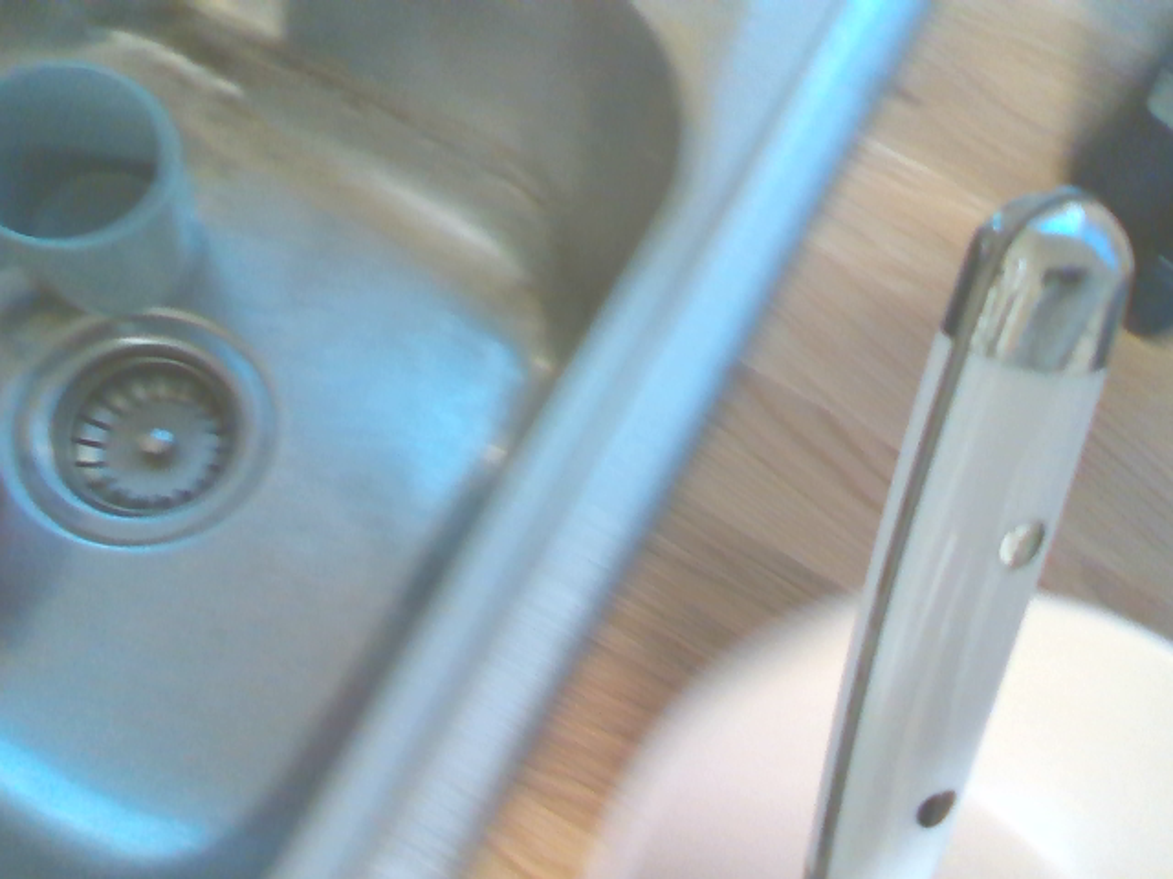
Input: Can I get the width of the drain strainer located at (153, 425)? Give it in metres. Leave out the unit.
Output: 0.078
